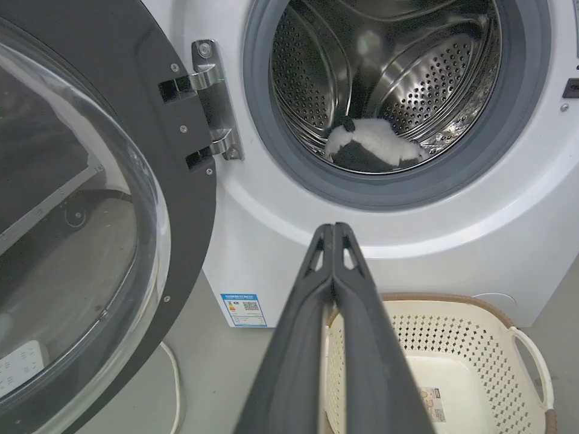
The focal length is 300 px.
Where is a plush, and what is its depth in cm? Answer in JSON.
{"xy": [375, 144], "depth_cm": 52.0}
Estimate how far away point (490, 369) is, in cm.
48.9
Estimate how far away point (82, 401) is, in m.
0.211
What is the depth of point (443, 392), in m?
0.509
